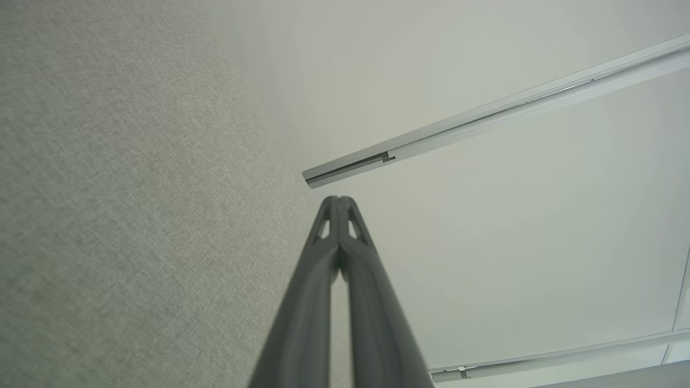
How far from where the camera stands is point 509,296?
0.937 metres

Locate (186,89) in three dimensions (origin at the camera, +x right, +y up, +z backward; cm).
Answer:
(-15.2, 9.0, -25.0)

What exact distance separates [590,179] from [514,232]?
0.793 ft

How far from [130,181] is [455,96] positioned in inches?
25.97

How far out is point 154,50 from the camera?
22.9 cm

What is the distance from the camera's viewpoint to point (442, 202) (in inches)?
30.95

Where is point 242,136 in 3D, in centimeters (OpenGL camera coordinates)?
(-12.2, 5.7, -31.5)

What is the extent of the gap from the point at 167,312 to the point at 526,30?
0.760 m

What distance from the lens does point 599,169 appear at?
69.4 centimetres

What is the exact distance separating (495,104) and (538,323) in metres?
0.850

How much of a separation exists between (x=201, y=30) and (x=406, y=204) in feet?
2.133

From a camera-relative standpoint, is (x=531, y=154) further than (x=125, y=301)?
Yes

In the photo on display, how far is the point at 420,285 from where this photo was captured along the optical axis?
0.951m

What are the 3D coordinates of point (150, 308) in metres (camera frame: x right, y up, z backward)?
(-0.118, -0.075, -0.155)

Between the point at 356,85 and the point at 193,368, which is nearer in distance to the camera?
the point at 193,368

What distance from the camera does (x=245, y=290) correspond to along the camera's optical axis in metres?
0.228

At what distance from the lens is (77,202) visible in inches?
5.44

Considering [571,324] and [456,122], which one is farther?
[571,324]

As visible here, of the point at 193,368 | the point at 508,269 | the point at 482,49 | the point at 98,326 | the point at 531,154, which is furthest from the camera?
the point at 508,269

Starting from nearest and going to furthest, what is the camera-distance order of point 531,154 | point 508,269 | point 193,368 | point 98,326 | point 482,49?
point 98,326 < point 193,368 < point 482,49 < point 531,154 < point 508,269

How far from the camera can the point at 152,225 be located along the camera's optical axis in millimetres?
172

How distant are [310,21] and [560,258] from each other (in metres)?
1.011

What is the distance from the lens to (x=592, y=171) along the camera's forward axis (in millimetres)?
698
